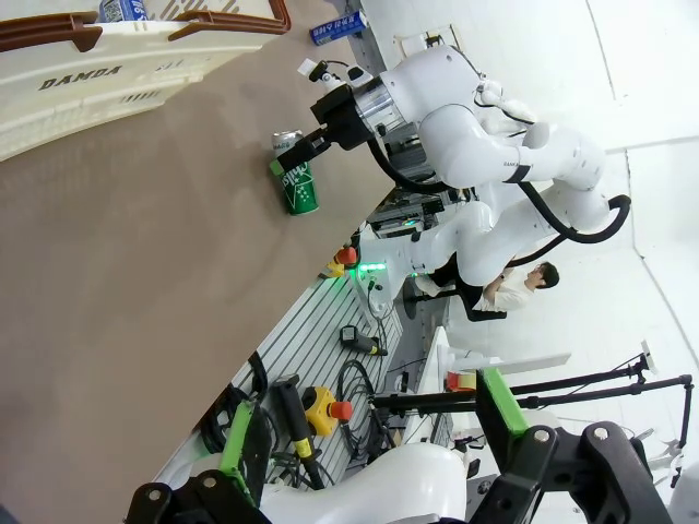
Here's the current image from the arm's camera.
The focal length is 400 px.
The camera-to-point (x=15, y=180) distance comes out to 25.6cm.
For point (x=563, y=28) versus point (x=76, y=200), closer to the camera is point (x=76, y=200).
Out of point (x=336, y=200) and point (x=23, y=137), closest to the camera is point (x=23, y=137).
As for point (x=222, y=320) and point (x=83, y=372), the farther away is point (x=222, y=320).
